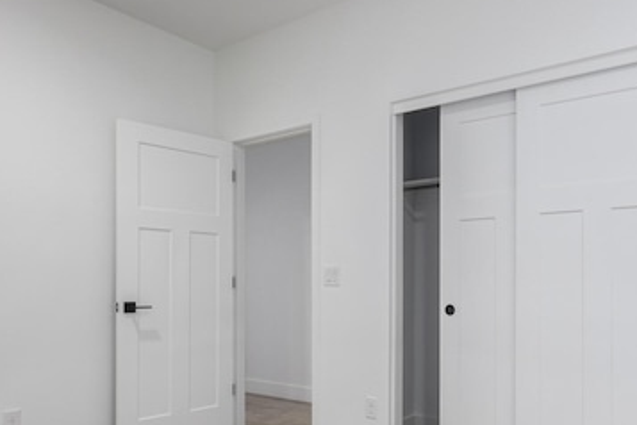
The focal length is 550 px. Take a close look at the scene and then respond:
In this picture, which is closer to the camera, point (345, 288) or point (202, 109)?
point (345, 288)

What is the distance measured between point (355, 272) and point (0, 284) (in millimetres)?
1920

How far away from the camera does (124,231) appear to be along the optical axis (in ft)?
11.9

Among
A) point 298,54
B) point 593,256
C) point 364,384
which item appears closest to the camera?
point 593,256

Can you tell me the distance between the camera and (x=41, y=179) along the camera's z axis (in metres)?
3.44

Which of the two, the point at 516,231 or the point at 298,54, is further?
the point at 298,54

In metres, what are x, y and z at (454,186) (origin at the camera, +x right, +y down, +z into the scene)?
(0.76, -0.14, 3.02)

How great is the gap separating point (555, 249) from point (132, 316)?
2.55 metres

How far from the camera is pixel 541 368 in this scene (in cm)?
253

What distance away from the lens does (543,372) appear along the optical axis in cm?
252

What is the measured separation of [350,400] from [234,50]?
104 inches

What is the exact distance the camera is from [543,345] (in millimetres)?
2531

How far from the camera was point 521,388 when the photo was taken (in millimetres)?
2582

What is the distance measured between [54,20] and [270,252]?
8.94 feet

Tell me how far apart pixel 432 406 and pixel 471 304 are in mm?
1289

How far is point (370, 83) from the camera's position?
3360 millimetres

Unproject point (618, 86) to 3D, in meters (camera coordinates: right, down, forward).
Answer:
(1.36, -0.57, 2.42)

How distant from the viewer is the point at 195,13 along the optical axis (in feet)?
12.6

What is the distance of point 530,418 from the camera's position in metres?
2.53

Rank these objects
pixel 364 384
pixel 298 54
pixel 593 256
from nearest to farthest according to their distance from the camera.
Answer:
1. pixel 593 256
2. pixel 364 384
3. pixel 298 54

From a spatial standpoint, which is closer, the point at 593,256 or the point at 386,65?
the point at 593,256

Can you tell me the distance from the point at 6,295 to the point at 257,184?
9.24 ft

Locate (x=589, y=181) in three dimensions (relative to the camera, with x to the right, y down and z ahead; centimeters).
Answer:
(126, -15, 246)
